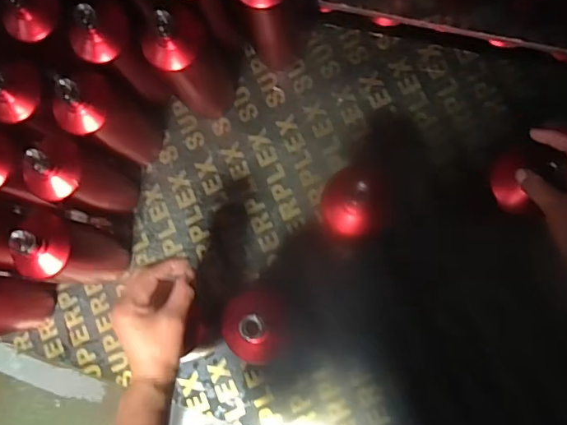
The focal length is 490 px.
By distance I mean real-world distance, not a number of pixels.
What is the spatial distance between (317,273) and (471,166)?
263 mm

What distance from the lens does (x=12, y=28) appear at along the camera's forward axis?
24.78 inches

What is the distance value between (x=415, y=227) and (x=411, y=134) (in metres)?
0.132

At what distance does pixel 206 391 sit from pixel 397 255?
337 mm

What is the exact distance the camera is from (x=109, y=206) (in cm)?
72.6

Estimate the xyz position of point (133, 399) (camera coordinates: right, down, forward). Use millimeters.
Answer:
(-138, 173, 436)

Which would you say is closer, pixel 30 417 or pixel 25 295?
pixel 25 295

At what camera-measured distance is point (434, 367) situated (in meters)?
0.692

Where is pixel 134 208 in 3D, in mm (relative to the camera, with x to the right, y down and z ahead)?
(-228, -4, 744)

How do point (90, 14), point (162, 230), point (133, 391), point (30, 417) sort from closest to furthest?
point (133, 391), point (90, 14), point (162, 230), point (30, 417)

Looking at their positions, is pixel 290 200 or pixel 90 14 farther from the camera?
pixel 290 200

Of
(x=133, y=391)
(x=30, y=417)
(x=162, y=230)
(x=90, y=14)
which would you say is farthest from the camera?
(x=30, y=417)

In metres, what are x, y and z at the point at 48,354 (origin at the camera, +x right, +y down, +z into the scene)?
(-0.357, 0.217, 0.720)

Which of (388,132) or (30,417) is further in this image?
(30,417)

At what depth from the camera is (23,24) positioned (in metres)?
0.629

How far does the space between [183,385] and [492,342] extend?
44.3 cm

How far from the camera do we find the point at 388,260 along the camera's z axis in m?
0.714

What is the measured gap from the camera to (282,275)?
0.702m

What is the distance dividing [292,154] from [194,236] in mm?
189

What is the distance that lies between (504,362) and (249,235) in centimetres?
40.0

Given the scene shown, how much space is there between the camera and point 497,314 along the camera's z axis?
68.6cm

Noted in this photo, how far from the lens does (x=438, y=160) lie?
700 millimetres

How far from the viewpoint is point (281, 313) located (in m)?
0.693
